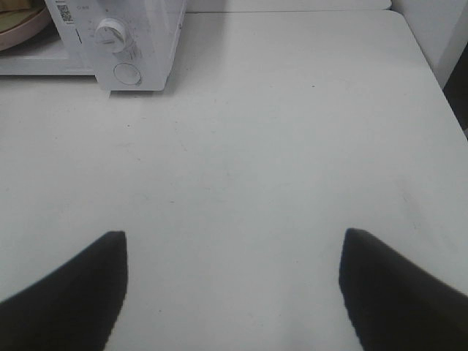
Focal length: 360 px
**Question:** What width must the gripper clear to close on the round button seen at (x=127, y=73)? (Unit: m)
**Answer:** roughly 0.036 m

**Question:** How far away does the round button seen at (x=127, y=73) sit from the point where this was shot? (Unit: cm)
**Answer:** roughly 50.4 cm

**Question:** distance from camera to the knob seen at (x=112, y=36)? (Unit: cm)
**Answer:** roughly 44.2 cm

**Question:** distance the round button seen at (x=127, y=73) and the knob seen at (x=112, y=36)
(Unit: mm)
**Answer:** roughly 68 mm

